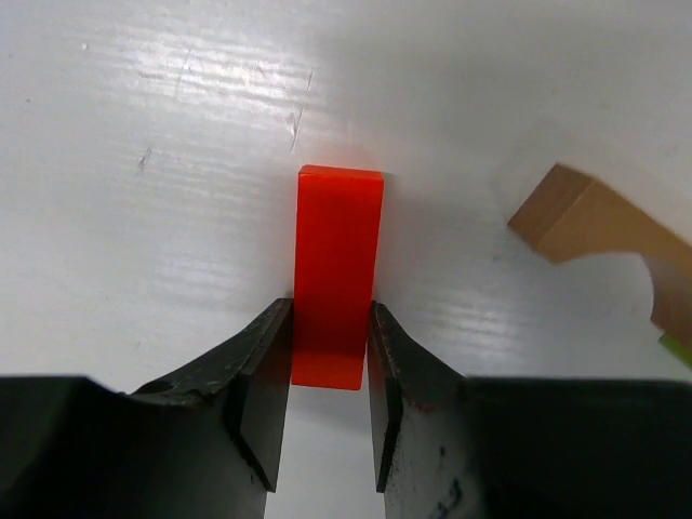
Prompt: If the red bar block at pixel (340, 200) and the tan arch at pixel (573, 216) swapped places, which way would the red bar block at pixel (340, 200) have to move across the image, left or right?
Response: right

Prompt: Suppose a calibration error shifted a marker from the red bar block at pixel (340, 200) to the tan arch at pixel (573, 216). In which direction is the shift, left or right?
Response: right

